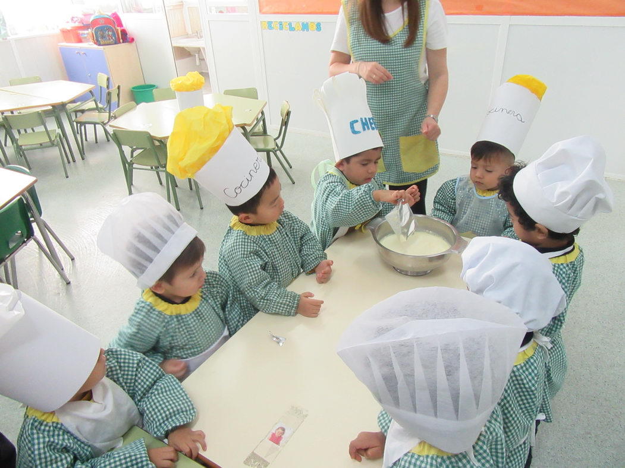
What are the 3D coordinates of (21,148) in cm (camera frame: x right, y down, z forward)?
(-257, -76, 362)

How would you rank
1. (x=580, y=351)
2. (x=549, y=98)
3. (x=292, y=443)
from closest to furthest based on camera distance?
(x=292, y=443) < (x=580, y=351) < (x=549, y=98)

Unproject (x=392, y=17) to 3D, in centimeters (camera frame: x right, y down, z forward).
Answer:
(28, -76, 144)

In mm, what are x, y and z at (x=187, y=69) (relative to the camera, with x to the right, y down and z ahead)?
(-1704, -2240, 5578)

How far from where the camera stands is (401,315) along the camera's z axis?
61cm

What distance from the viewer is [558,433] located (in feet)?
4.68

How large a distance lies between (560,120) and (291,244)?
266 cm

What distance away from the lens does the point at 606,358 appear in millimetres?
1682

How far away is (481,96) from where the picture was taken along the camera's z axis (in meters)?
3.15

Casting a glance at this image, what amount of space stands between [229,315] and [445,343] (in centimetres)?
79

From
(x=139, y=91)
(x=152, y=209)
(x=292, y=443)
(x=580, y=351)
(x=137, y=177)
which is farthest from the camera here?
(x=139, y=91)

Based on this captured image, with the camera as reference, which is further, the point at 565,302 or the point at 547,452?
the point at 547,452

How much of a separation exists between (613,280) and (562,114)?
4.65ft

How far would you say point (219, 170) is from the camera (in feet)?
3.35

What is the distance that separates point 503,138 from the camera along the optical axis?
1385 mm

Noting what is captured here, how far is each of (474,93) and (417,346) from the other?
3090 millimetres

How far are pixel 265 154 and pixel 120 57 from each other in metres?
2.83

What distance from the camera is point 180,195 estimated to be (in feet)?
10.7

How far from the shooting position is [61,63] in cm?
532

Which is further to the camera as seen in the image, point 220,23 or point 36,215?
point 220,23

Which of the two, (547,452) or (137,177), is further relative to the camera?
(137,177)

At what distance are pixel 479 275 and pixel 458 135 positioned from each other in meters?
2.91

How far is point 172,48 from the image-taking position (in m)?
5.12
